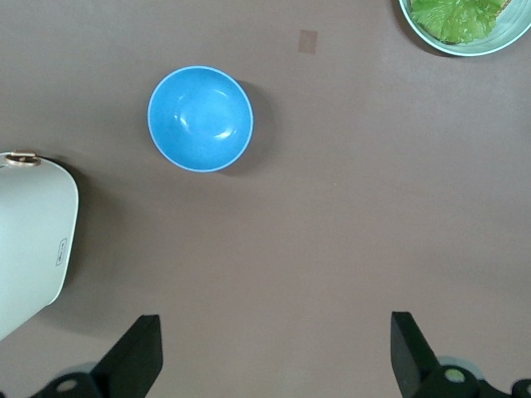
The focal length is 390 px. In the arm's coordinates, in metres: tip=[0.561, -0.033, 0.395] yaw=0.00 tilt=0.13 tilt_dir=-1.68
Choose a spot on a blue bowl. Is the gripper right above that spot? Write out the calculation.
Blue bowl: at (200, 113)
Spot straight below the gripper: (299, 155)
Error right in the picture ≈ -0.136 m
Error up in the picture ≈ 0.064 m
Picture right, in the arm's axes = (cos(yaw), sin(yaw)) = (cos(0.00), sin(0.00)) = (1.000, 0.000)
Picture up, in the arm's axes = (-sin(yaw), cos(yaw)) = (0.000, 1.000)
Move = error right · picture right + error up · picture up = -0.136 · (1.000, 0.000) + 0.064 · (0.000, 1.000) = (-0.136, 0.064) m
Target = tip + move = (0.561, -0.033) + (-0.136, 0.064) = (0.425, 0.031) m
Length of the move = √((-0.136)² + 0.064²) = 0.150 m
Lined up (within 0.02 m)? 0.150 ≥ 0.02, so no
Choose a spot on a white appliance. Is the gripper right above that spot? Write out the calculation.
White appliance: at (29, 196)
Spot straight below the gripper: (299, 155)
Error right in the picture ≈ -0.330 m
Error up in the picture ≈ -0.026 m
Picture right, in the arm's axes = (cos(yaw), sin(yaw)) = (cos(0.00), sin(0.00)) = (1.000, 0.000)
Picture up, in the arm's axes = (-sin(yaw), cos(yaw)) = (0.000, 1.000)
Move = error right · picture right + error up · picture up = -0.330 · (1.000, 0.000) + (-0.026) · (0.000, 1.000) = (-0.330, -0.026) m
Target = tip + move = (0.561, -0.033) + (-0.330, -0.026) = (0.231, -0.059) m
Length of the move = √((-0.330)² + (-0.026)²) = 0.331 m
Lined up (within 0.02 m)? 0.331 ≥ 0.02, so no
